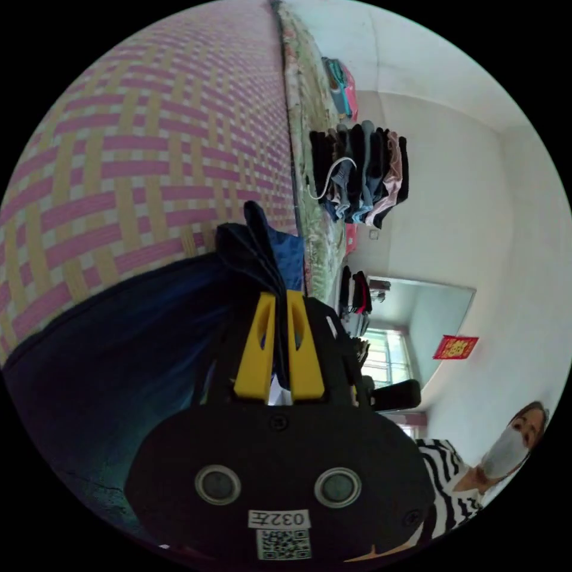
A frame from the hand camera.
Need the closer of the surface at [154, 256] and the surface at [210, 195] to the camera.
That's the surface at [154, 256].

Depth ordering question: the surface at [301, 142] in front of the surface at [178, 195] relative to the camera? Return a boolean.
false

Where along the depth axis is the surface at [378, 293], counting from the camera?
It's about 386.4 cm away.

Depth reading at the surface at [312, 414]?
4.6 cm.

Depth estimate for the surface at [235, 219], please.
Approximately 18.8 cm.

